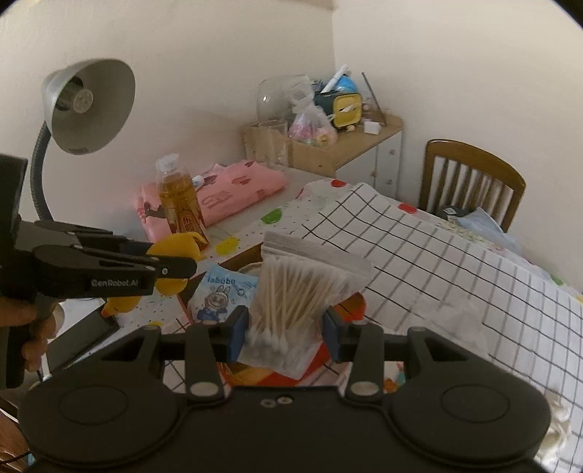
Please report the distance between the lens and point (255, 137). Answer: 78.9 cm from the camera.
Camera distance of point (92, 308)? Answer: Its depth is about 39.8 cm.
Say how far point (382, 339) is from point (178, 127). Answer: Best guess: 76.3 cm.
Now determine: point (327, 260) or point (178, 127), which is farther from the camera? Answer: Point (178, 127) is the farther one.
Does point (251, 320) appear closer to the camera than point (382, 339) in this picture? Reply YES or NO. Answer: NO
